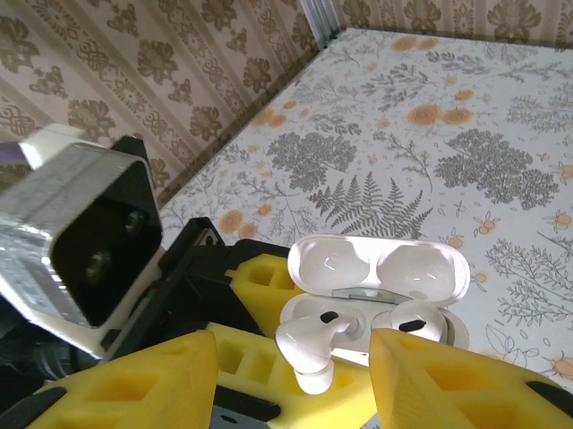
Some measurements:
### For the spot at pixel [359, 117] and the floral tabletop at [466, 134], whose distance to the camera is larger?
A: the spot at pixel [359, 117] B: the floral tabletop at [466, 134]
A

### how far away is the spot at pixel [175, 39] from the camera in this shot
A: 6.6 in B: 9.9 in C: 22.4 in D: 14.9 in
C

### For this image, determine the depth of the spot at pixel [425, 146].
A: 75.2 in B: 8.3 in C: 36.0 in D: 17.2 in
D

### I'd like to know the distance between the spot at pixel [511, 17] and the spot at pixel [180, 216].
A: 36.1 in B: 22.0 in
B

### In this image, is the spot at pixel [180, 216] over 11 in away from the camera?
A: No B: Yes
B

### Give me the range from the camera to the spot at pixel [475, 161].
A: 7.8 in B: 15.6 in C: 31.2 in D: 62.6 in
B

